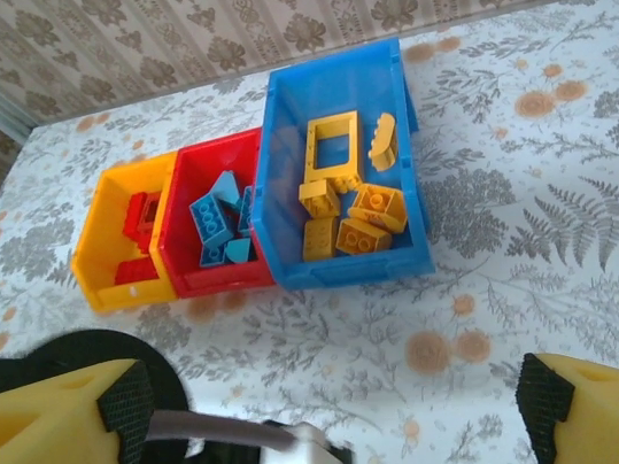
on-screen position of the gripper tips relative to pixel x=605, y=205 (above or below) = below
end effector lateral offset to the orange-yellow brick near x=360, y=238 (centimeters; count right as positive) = 3.4
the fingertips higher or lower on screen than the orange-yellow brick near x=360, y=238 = lower
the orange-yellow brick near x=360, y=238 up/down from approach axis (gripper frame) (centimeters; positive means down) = 15.2
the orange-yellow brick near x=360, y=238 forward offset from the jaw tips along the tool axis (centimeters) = 33.3
